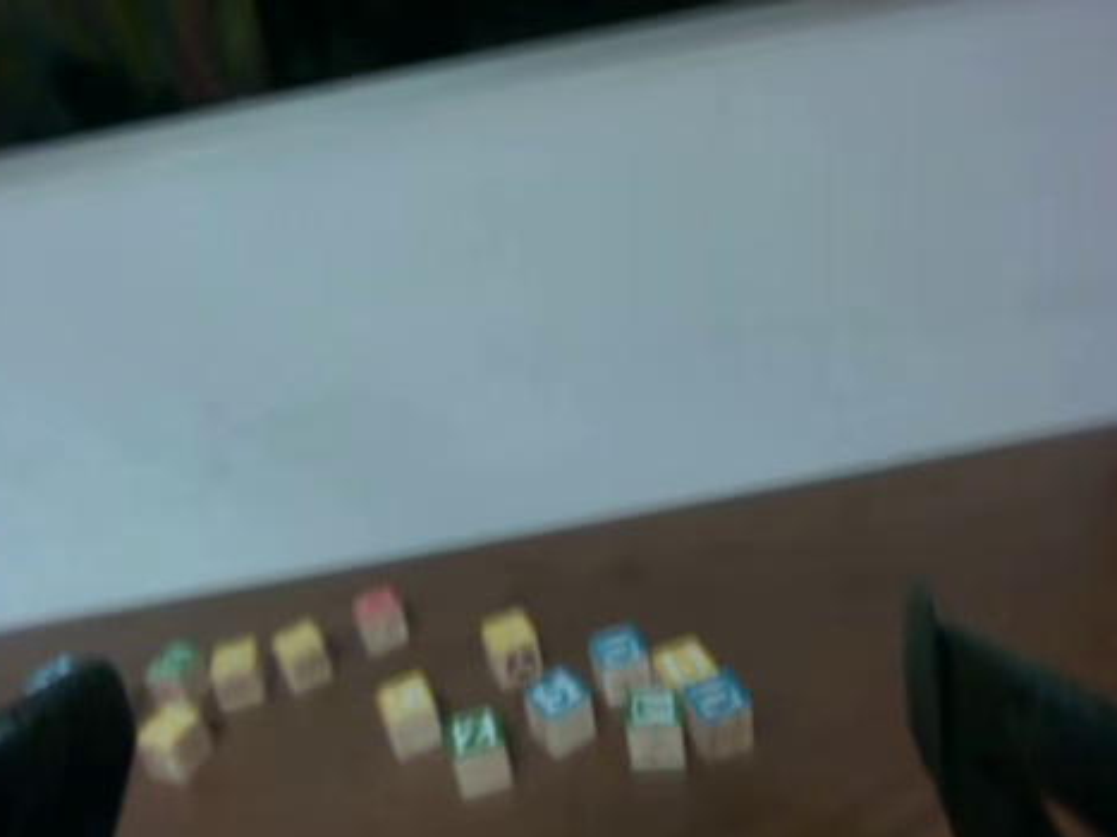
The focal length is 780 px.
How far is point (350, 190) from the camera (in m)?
0.556
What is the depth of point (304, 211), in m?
0.560
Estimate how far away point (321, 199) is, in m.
0.558
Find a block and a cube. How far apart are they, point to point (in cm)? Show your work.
Block: at (560, 713), depth ~ 44.2 cm
Cube: at (474, 730), depth ~ 44.2 cm
Difference in the image plane ~ 5.0 cm
Depth difference = 44.2 - 44.2 = 0.0 cm
Distance = sqrt(difference in the image plane**2 + depth difference**2) = sqrt(5.0**2 + 0.0**2) = 5.0 cm
